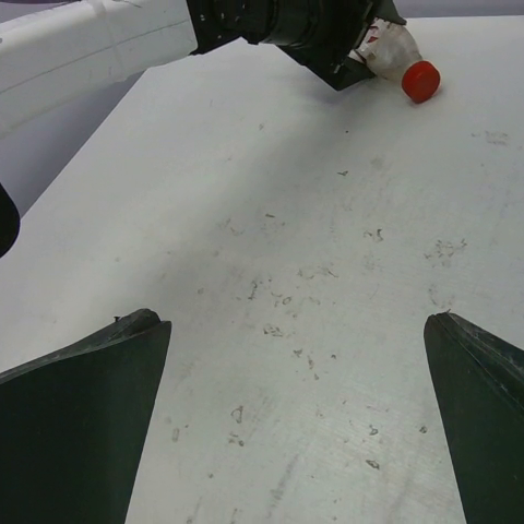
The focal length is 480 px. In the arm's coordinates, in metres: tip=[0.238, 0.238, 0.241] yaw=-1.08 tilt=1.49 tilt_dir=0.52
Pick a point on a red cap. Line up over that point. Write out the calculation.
Red cap: pixel (421, 75)
Spot straight below the gripper: (410, 471)
Gap right in the image: about 0.068 m
Gap up in the image: about 0.392 m
Image right, in the arm's axes = (cos(yaw), sin(yaw)) = (cos(-1.08), sin(-1.08)) = (0.471, -0.882)
Image up, in the arm's axes = (-sin(yaw), cos(yaw)) = (0.882, 0.471)
Move = gap right * image right + gap up * image up = 0.068 * (0.471, -0.882) + 0.392 * (0.882, 0.471) = (0.378, 0.125) m
New position = tip + move = (0.238, 0.238) + (0.378, 0.125) = (0.616, 0.363) m
Length of the move = sqrt(0.378^2 + 0.125^2) = 0.398 m
Lined up already (within 0.02 m)? 0.398 >= 0.02, so no
